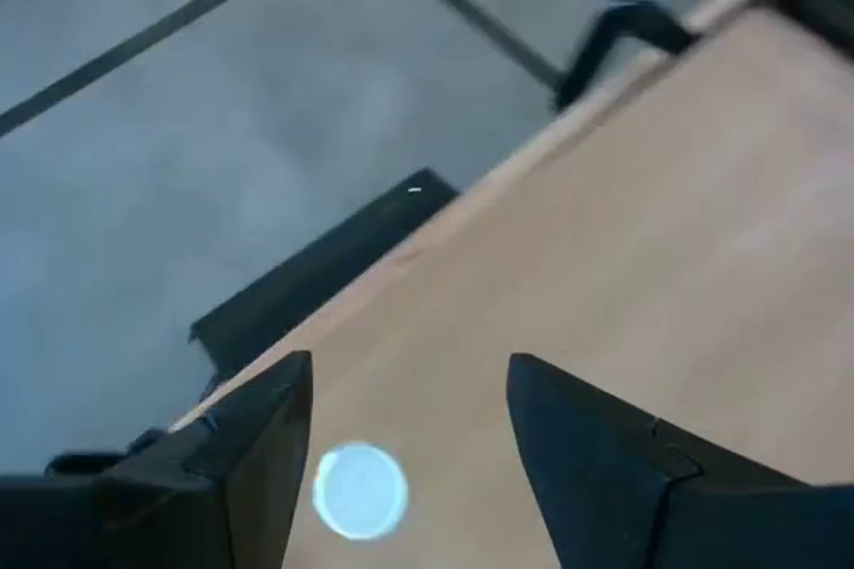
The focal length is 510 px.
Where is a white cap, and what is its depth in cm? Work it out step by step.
Pixel: (361, 487)
Opposite edges: (313, 491), (407, 491)
Span in the image = 407 - 313 = 94 px
Physical span ≈ 2.8 cm
Distance from the camera = focal length * physical span / span in the image = 510 * 2.8 / 94 = 15.2 cm
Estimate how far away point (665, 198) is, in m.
0.25
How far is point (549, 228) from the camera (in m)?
0.25
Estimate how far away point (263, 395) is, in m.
0.08
